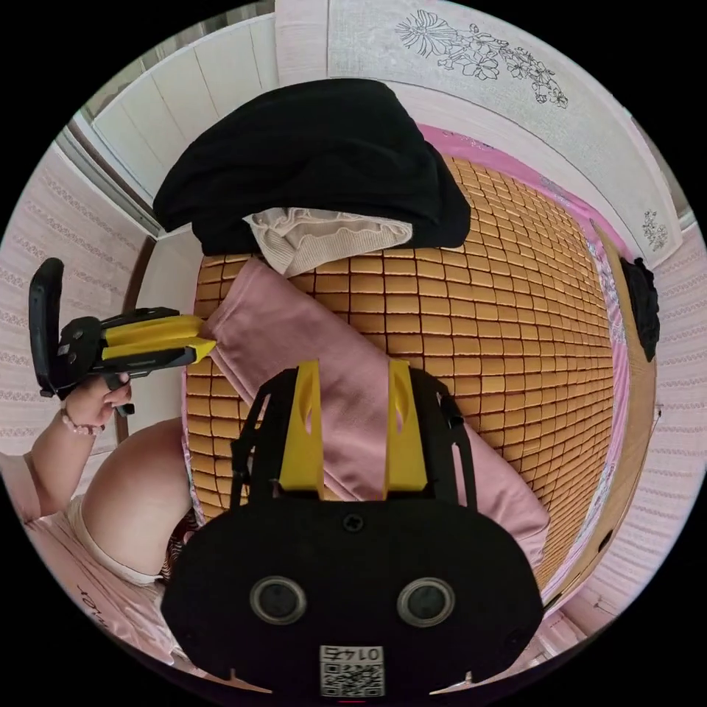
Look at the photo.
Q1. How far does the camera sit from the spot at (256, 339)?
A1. The distance from the camera to the spot at (256, 339) is 8.4 inches.

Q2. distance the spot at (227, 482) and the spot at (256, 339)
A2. From the spot at (227, 482) to the spot at (256, 339) it is 7.1 inches.

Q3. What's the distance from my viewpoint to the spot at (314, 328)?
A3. The camera is separated from the spot at (314, 328) by 8.4 inches.

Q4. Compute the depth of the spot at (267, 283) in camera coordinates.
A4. By my estimate, the spot at (267, 283) is 8.4 inches from the camera.

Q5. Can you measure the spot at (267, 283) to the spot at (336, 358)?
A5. Taking depth into account, the spot at (267, 283) and the spot at (336, 358) are 4.6 inches apart.

